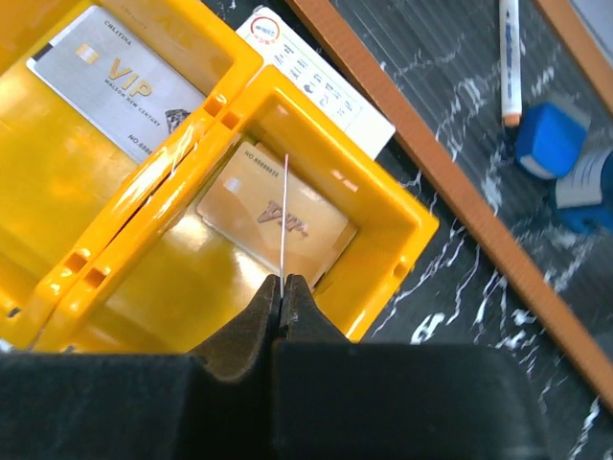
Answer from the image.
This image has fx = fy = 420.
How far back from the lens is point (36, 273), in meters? It's about 0.227 meters away.
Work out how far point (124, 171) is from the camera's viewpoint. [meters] 0.243 meters from the camera.
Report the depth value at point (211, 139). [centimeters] Roughly 18.6 centimeters.
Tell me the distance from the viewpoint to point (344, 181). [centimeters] I'd say 23.0 centimeters.
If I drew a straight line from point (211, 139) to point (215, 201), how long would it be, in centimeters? 7.3 centimeters
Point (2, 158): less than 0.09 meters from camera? No
